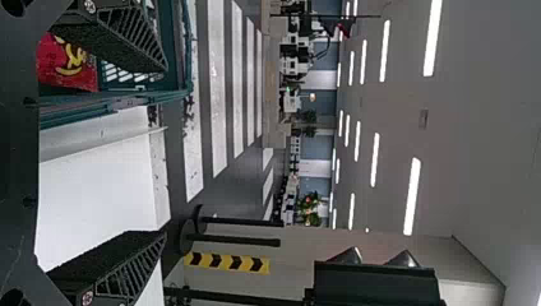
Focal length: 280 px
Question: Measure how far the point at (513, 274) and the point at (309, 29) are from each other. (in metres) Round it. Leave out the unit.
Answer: 8.7

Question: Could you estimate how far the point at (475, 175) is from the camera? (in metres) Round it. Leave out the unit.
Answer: 2.6

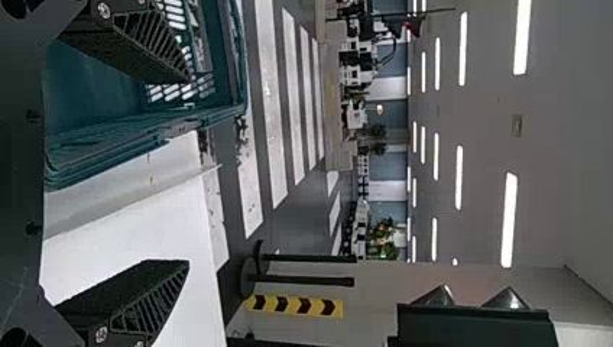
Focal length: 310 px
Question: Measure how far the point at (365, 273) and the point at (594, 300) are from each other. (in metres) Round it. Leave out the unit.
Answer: 1.7

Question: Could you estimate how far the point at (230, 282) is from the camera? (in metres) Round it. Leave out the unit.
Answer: 2.3

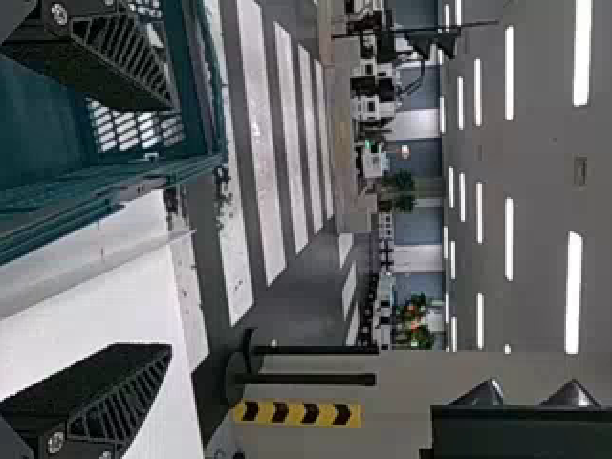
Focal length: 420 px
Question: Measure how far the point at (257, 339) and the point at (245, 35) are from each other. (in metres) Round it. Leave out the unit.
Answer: 2.2

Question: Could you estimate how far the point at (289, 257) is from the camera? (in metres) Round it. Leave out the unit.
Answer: 4.0

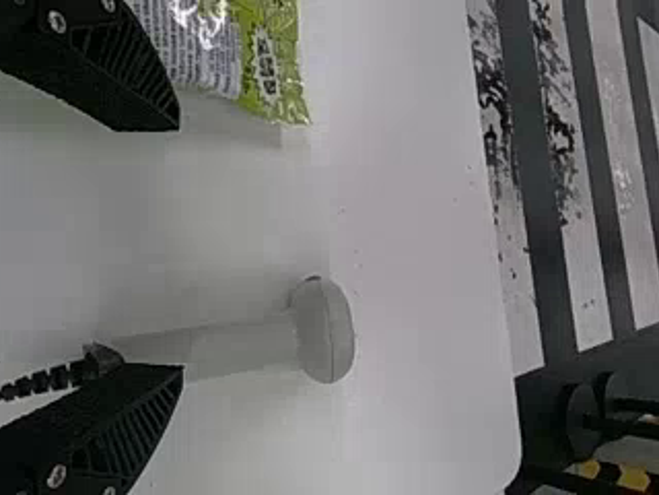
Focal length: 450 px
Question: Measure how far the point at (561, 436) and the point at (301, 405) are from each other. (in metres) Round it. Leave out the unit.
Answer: 2.0

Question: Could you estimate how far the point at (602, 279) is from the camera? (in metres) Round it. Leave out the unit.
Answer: 2.3

